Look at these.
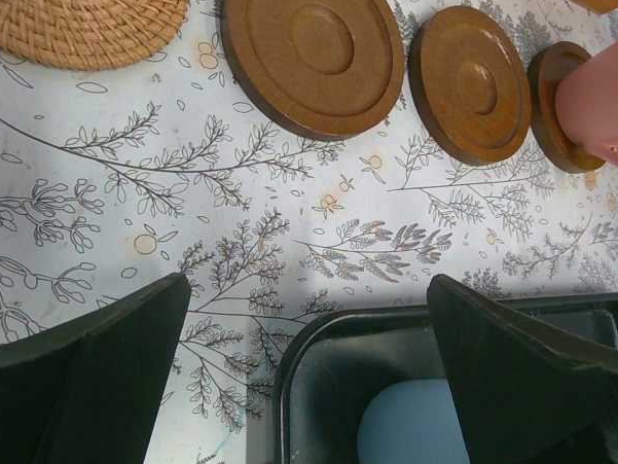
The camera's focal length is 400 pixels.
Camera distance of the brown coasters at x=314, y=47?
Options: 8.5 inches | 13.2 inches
8.5 inches

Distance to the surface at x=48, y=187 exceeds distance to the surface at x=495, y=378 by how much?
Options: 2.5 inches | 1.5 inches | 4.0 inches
2.5 inches

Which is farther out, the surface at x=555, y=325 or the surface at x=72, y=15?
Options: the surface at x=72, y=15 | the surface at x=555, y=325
the surface at x=555, y=325

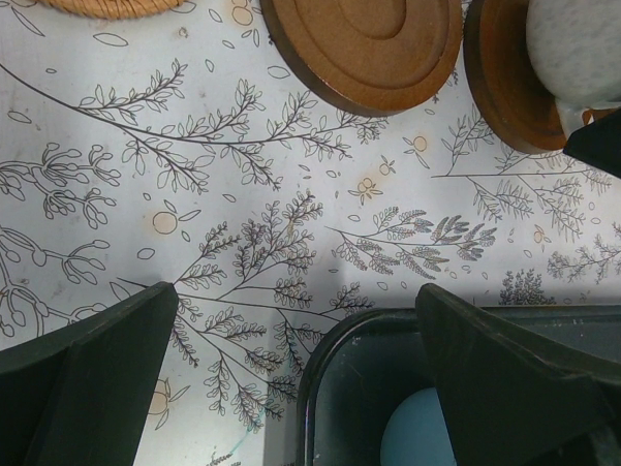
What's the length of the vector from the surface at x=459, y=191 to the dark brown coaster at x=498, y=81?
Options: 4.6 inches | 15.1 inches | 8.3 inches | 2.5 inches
2.5 inches

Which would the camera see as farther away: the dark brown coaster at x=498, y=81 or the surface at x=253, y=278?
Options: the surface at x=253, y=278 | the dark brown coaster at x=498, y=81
the dark brown coaster at x=498, y=81

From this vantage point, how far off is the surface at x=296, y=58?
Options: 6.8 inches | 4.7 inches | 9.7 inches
6.8 inches

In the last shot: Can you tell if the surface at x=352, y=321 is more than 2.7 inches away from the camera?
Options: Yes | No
Yes

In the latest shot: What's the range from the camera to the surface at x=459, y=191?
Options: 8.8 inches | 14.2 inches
8.8 inches

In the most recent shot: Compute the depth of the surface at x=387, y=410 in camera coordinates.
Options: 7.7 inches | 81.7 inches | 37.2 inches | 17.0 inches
7.7 inches

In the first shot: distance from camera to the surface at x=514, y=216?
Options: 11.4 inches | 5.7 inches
11.4 inches

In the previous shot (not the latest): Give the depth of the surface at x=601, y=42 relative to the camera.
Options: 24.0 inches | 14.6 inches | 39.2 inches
14.6 inches

